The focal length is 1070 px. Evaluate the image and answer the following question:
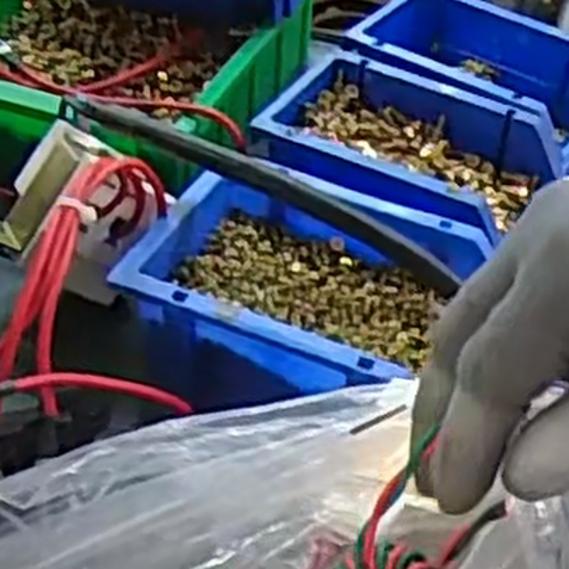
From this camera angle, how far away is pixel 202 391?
57.5 cm

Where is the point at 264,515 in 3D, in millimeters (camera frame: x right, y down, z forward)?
(-6, 77, 365)

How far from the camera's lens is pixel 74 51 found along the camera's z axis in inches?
26.50

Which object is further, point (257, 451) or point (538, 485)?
point (257, 451)

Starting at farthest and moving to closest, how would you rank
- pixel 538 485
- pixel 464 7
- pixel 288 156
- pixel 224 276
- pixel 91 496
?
pixel 464 7
pixel 288 156
pixel 224 276
pixel 91 496
pixel 538 485

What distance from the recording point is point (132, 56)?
0.68m

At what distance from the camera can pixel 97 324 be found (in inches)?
22.12

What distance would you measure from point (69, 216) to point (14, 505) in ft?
0.45

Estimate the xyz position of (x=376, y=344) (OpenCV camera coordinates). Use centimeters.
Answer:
(4.4, 2.8, 51.2)

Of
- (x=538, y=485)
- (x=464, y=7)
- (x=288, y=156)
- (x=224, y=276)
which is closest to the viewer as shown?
(x=538, y=485)

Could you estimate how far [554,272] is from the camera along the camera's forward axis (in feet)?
0.91

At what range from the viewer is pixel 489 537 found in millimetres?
342

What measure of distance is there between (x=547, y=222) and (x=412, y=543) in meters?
0.13

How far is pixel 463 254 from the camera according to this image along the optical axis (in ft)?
1.68

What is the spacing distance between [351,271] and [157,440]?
0.21 metres

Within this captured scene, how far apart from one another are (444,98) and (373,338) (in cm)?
17.9

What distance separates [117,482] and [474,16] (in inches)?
18.21

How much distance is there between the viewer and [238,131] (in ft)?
1.91

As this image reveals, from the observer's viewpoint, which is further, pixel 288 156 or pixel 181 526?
pixel 288 156

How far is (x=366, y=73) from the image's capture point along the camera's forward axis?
2.098 ft

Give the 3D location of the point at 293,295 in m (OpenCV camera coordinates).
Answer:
(0.005, 0.005, 0.528)

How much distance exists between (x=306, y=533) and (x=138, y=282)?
164 mm
